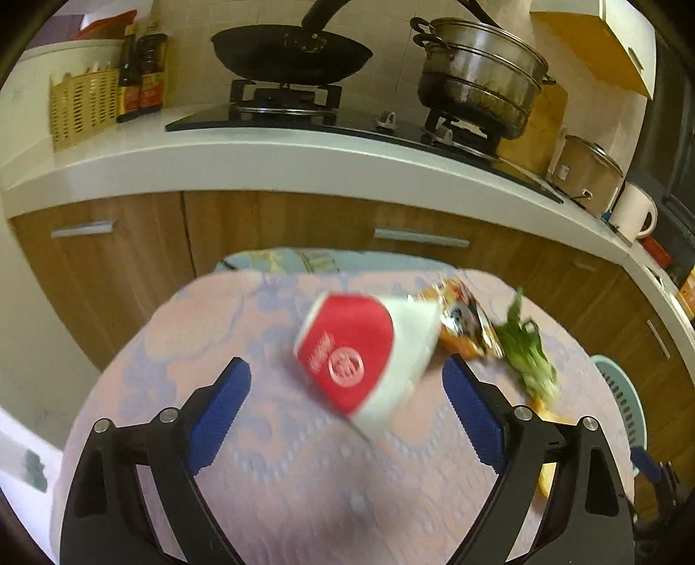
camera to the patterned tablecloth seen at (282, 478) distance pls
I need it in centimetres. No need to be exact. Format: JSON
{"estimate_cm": 12}
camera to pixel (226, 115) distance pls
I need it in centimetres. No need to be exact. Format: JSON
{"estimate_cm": 29}
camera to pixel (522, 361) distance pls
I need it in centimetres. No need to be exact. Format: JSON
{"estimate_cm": 19}
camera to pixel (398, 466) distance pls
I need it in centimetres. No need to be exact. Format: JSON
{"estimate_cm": 14}
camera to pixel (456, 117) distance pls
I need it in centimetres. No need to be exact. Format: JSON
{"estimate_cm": 46}
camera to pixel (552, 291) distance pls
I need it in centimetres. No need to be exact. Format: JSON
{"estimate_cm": 50}
